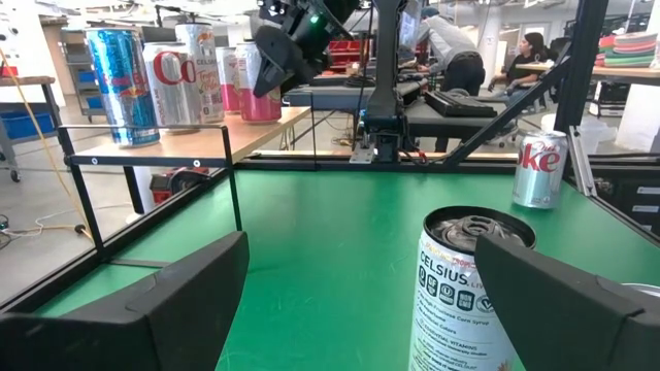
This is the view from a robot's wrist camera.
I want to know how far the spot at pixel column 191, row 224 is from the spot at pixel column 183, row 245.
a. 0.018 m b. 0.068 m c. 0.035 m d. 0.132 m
b.
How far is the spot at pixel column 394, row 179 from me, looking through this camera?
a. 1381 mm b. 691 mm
b.
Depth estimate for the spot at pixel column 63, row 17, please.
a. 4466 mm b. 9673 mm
a.
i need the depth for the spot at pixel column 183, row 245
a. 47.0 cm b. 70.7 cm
a.
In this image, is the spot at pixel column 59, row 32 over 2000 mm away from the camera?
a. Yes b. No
a.
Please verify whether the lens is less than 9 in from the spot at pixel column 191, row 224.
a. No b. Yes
a.
